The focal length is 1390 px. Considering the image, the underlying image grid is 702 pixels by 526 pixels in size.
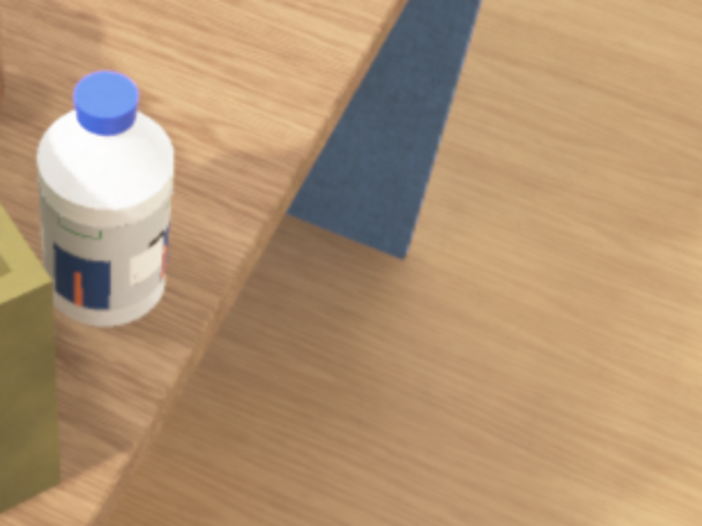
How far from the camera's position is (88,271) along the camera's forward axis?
0.698 meters

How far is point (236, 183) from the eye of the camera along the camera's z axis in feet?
2.660

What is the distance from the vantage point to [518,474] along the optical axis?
4.773 ft

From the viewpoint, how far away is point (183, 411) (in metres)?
1.437

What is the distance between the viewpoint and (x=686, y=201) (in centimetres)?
171.7

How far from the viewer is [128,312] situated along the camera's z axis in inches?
28.85
